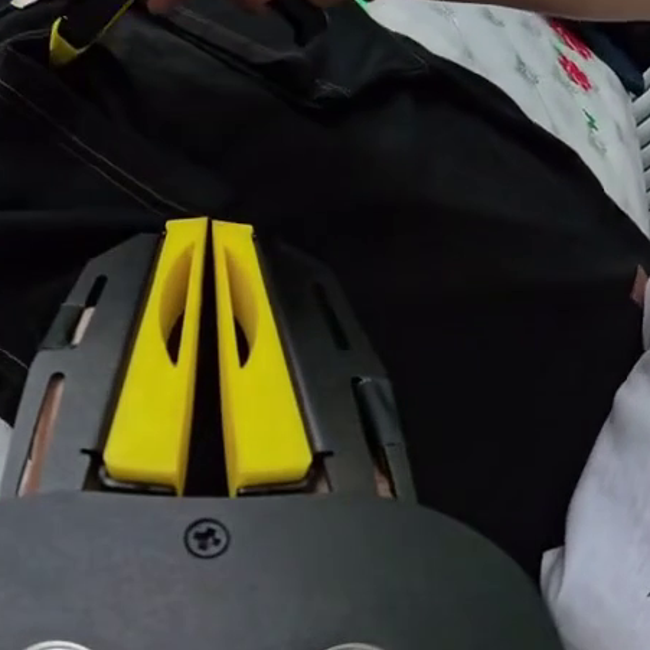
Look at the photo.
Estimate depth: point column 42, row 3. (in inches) It's 10.0in away.
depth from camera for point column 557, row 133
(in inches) Its depth is about 21.6in.
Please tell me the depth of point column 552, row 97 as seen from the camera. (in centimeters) I'd say 58.9cm.
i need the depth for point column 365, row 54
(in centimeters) 38.4cm or so.
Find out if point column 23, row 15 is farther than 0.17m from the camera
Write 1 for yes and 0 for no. 1
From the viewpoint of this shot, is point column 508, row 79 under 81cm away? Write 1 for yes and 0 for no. 1
